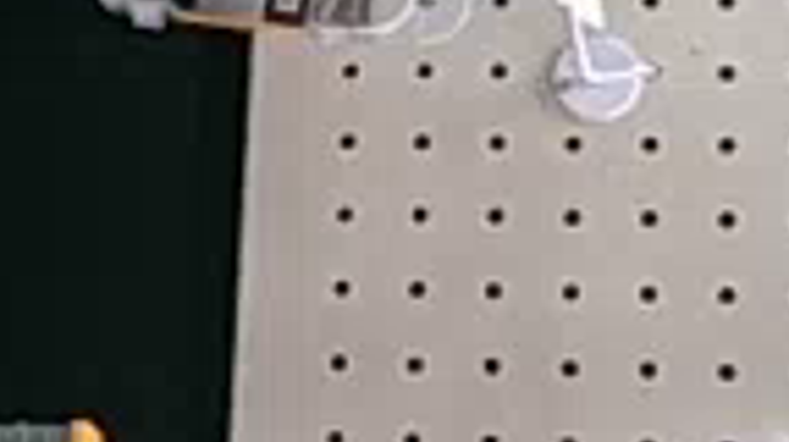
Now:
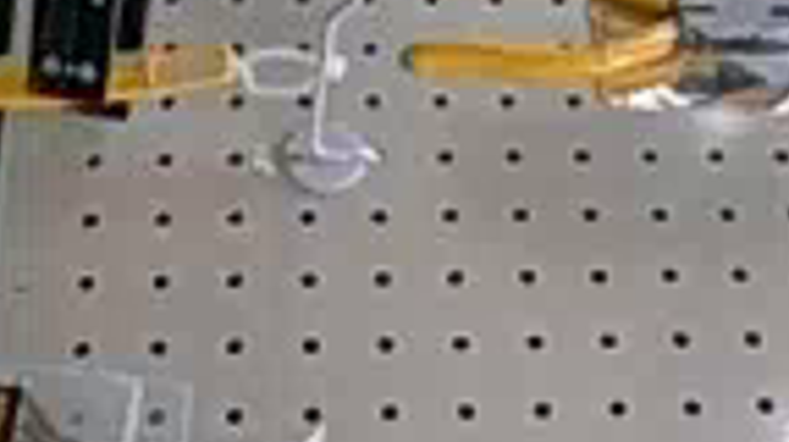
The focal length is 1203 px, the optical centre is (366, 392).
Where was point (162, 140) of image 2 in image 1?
out of view
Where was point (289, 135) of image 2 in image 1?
out of view
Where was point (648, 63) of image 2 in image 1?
out of view
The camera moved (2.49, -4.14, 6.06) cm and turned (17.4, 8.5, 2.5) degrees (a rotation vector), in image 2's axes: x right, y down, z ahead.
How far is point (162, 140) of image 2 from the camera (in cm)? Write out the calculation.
Match in image 1: out of view, so can't triangulate
Depth by eye ≈ 49.9 cm
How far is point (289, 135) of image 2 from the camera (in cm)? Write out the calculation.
Match in image 1: out of view, so can't triangulate
Depth by eye ≈ 50.3 cm
